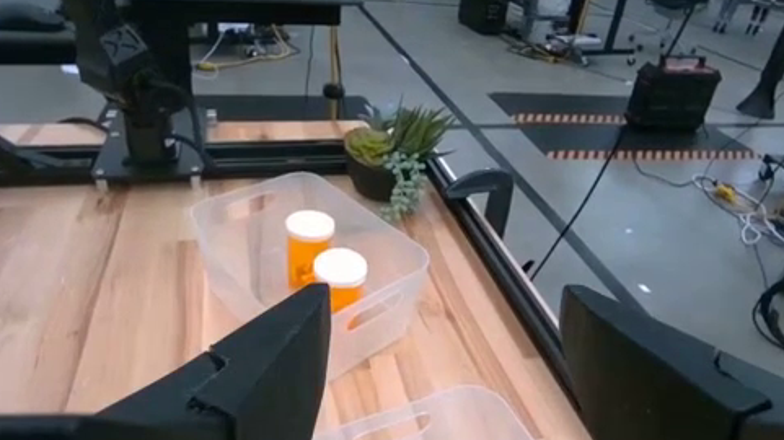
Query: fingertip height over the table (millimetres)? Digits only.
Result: 286
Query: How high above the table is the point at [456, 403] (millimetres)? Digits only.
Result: 51
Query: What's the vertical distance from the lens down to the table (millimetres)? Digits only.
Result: 361
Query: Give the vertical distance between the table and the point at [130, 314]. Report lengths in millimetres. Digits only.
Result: 0
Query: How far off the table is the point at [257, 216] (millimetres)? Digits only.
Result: 40
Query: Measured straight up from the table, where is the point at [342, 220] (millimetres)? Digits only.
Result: 53
